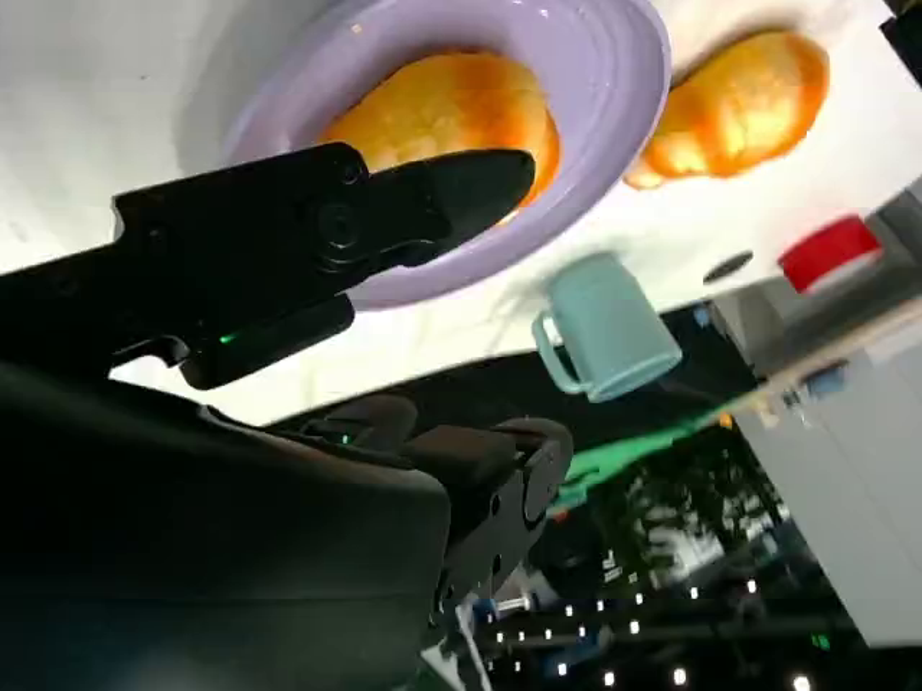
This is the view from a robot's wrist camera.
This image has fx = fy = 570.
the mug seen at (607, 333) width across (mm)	94
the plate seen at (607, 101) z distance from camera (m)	0.25
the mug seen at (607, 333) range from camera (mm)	409
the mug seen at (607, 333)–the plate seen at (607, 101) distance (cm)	19
